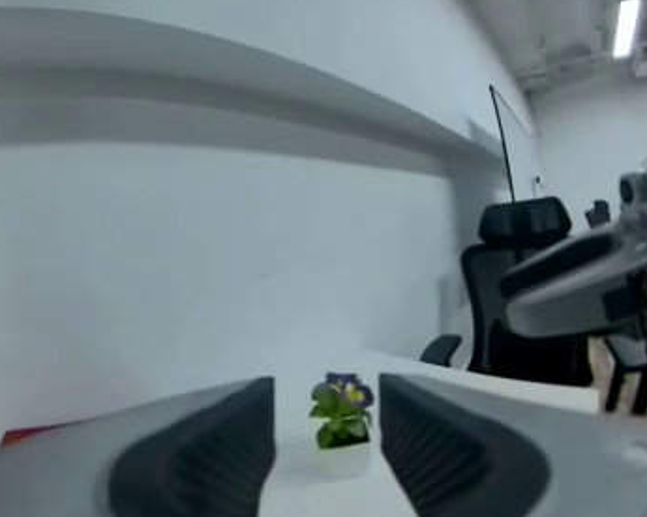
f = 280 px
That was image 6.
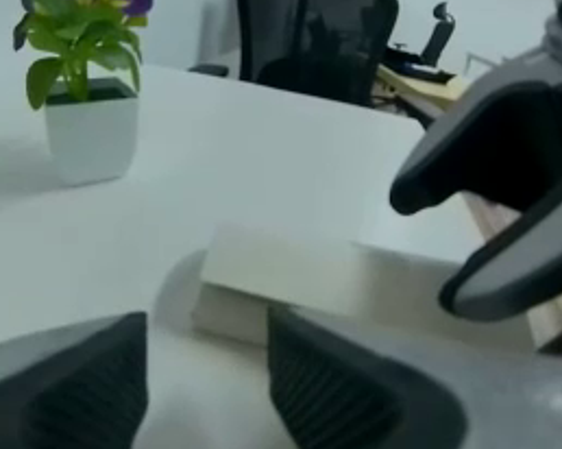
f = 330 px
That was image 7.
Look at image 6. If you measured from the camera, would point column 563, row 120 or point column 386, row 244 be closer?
Point column 386, row 244
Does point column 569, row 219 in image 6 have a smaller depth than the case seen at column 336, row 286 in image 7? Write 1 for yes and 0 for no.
0
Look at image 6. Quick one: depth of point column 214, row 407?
0.073 m
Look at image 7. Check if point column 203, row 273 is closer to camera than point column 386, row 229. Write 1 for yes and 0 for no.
1
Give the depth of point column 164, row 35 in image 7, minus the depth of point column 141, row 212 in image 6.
0.267 m
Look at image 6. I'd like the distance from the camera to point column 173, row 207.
0.469 m
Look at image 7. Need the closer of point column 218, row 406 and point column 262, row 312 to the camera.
Point column 218, row 406
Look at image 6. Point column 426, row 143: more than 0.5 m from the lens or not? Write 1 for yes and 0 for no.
1
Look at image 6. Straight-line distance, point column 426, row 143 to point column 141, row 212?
1.101 m
